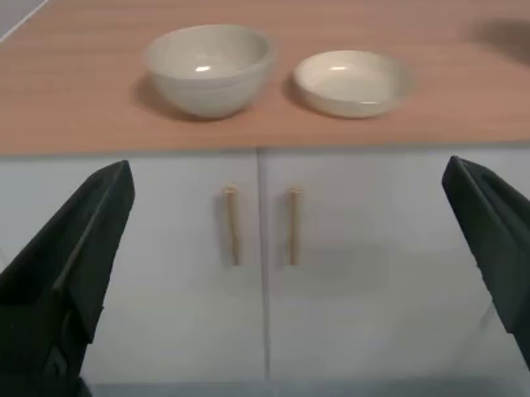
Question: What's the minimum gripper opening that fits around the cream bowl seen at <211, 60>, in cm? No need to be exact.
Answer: 13cm

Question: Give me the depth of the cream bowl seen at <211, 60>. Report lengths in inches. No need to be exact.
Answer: 21in

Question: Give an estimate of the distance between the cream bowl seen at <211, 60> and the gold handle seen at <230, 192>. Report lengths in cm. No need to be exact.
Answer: 17cm

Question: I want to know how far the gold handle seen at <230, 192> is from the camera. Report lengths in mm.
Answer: 531mm

